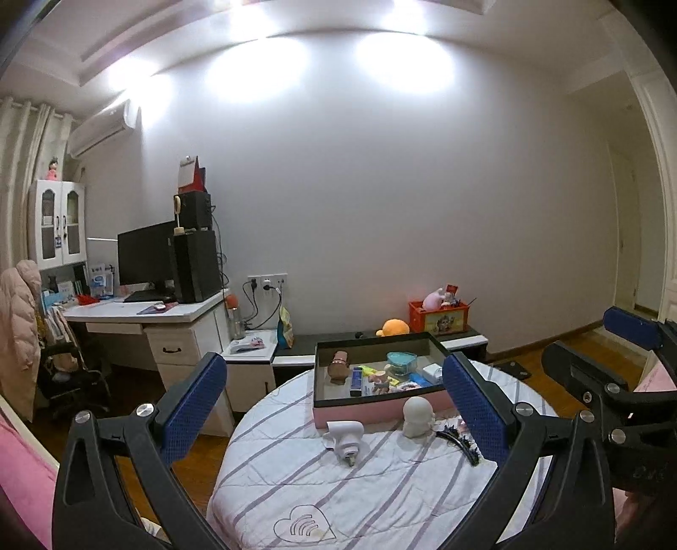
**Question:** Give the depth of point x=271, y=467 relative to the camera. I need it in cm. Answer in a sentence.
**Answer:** In camera coordinates, point x=271, y=467 has a depth of 28.9cm.

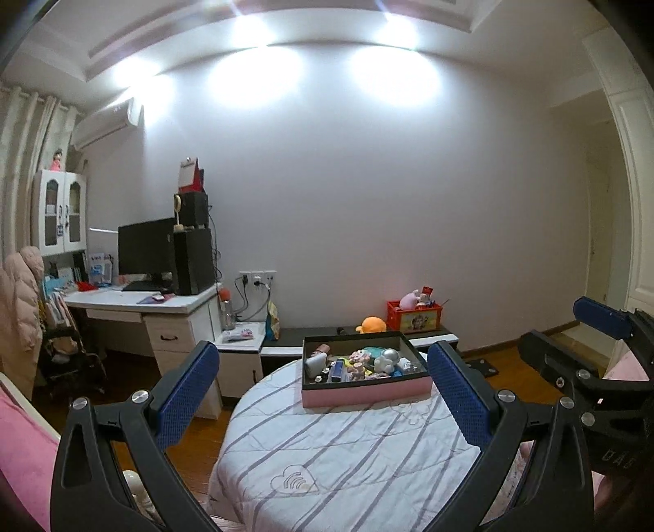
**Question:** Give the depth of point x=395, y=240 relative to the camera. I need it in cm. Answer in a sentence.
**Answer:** In camera coordinates, point x=395, y=240 has a depth of 161.2cm.

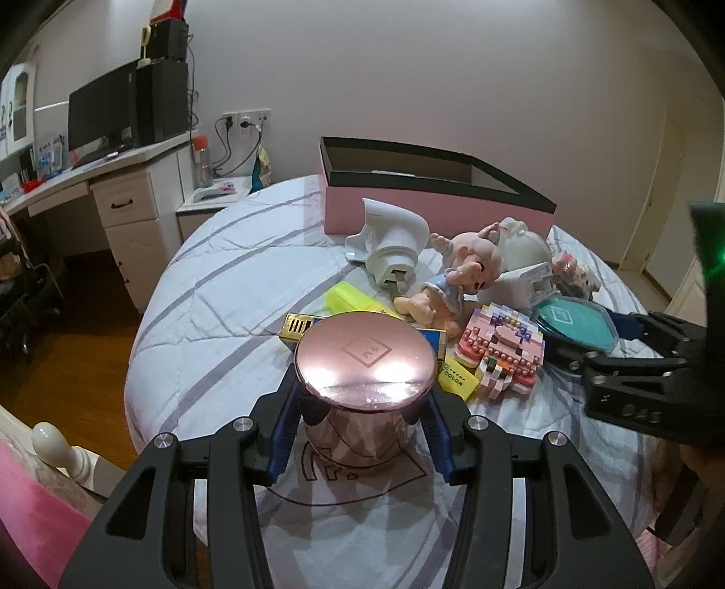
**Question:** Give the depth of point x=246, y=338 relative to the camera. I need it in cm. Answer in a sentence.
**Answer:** In camera coordinates, point x=246, y=338 has a depth of 14.5cm.

